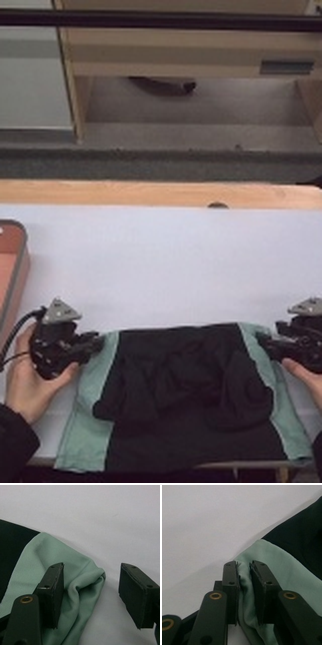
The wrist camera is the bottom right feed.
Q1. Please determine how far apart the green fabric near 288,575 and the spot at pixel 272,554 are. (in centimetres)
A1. Approximately 2.1 centimetres.

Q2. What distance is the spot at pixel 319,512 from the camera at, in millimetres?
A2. Approximately 181 millimetres.

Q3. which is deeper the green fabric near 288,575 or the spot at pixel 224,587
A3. The green fabric near 288,575.

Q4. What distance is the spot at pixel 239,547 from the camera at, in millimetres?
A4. Approximately 130 millimetres.

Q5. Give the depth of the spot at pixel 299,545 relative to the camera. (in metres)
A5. Approximately 0.144 metres.

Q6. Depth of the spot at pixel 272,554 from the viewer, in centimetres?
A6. Approximately 11.9 centimetres.

